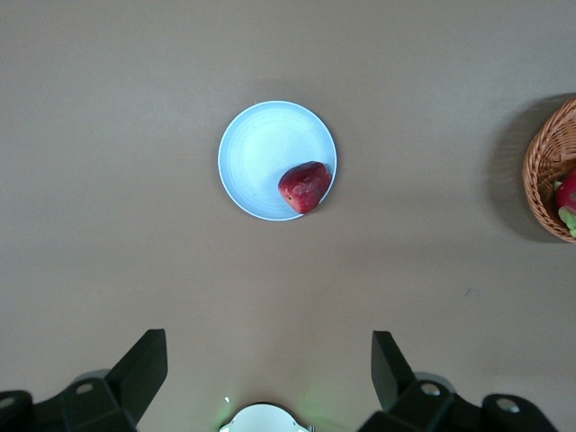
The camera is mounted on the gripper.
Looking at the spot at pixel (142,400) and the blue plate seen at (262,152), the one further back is the blue plate seen at (262,152).
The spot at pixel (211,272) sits 65 centimetres from the camera.
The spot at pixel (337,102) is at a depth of 58 centimetres.
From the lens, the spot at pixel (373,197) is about 61 centimetres away.
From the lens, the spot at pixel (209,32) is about 56 centimetres away.
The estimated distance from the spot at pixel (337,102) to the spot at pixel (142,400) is 54 centimetres.
